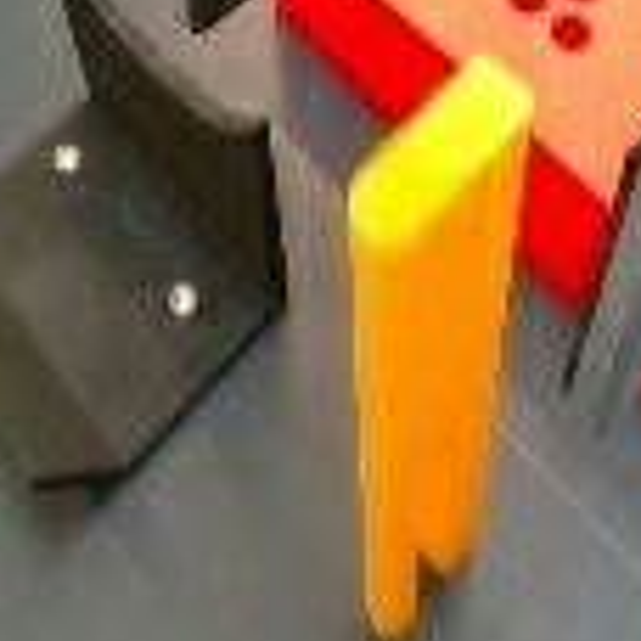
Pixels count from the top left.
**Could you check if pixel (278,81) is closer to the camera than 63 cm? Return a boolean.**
True

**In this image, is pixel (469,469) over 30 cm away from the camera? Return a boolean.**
False

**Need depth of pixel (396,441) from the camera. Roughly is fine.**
20 cm

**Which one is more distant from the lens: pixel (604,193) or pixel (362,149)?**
Pixel (362,149)

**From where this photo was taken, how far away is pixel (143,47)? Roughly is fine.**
31 cm

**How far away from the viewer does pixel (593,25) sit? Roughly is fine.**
31 cm

